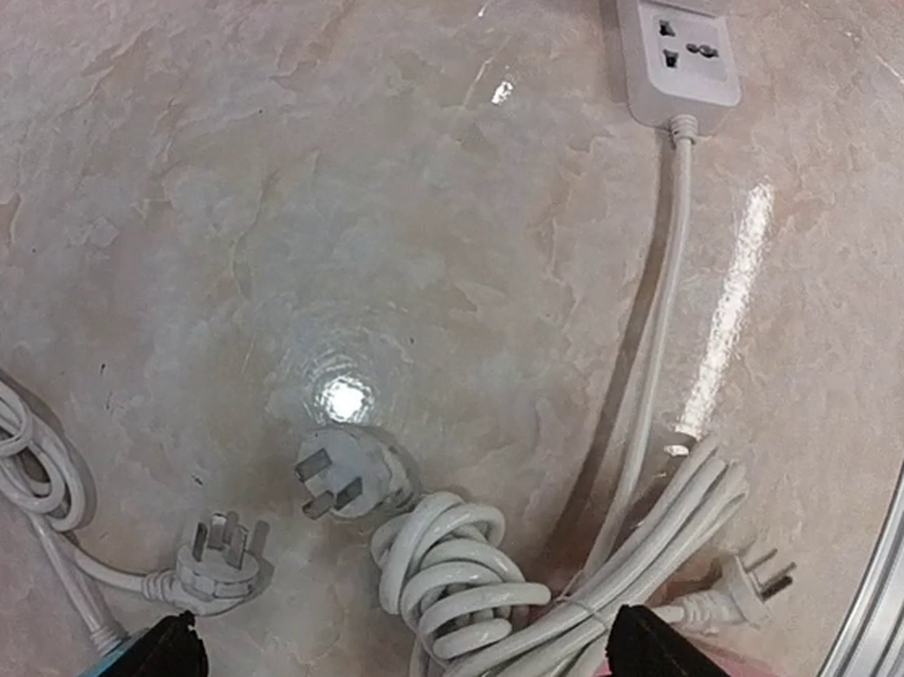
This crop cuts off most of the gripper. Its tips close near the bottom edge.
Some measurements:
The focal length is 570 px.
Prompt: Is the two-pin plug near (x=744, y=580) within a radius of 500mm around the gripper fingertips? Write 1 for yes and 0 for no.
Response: 1

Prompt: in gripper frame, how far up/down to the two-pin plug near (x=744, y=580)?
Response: down by 97mm

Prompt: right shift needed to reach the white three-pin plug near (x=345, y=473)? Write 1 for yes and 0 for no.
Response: 0

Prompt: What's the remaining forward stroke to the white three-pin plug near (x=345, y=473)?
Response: 127mm

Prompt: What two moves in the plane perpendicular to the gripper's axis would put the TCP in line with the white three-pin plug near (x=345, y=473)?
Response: left by 22mm, down by 57mm

